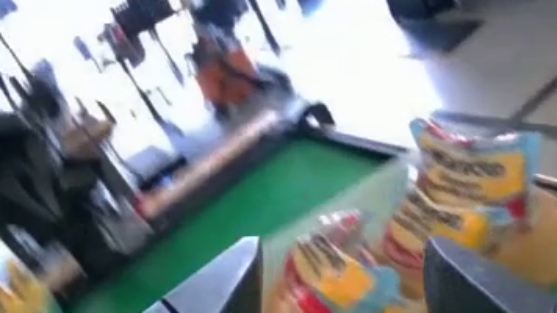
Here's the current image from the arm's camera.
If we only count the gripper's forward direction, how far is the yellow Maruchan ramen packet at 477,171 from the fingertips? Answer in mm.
317 mm
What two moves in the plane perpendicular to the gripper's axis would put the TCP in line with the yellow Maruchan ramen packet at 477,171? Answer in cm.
right by 13.5 cm, down by 9.0 cm
